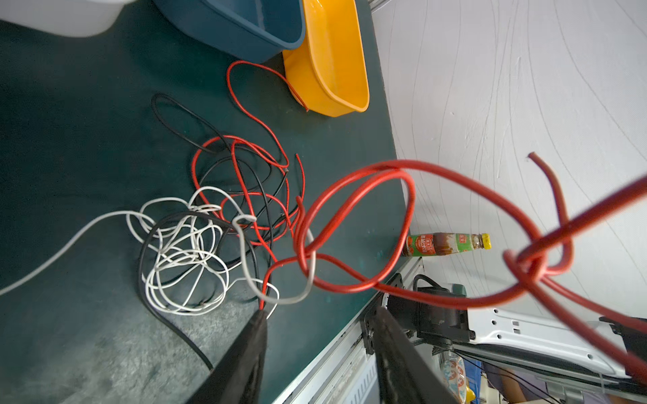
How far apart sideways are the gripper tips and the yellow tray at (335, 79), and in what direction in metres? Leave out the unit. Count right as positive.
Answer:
0.038
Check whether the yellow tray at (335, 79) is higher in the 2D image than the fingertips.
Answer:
yes
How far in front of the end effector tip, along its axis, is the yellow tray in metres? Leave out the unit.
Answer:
0.430
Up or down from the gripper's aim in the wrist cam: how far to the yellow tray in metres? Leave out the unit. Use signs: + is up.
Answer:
0.076
